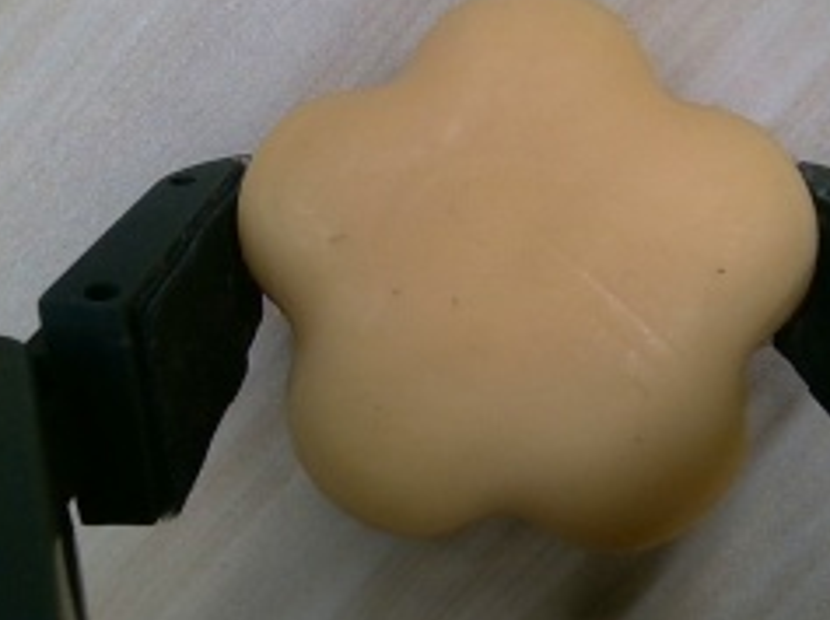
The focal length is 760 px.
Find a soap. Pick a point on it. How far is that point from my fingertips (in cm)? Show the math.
Where the fingertips would meet: pixel (531, 254), depth ≈ 11.2 cm
Soap: pixel (530, 229), depth ≈ 6.9 cm
Ahead = object depth − fingertip depth = 6.9 − 11.2 = -4.3 cm
Right of the fingertips ≈ -0.4 cm
Down from the fingertips ≈ -0.5 cm
Distance = √(ahead² + right² + down²) = √((-4.3)² + (-0.4)² + (-0.5)²) = 4.3 cm
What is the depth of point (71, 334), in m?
0.07
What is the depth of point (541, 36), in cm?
7.4
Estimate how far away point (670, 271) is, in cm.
6.8
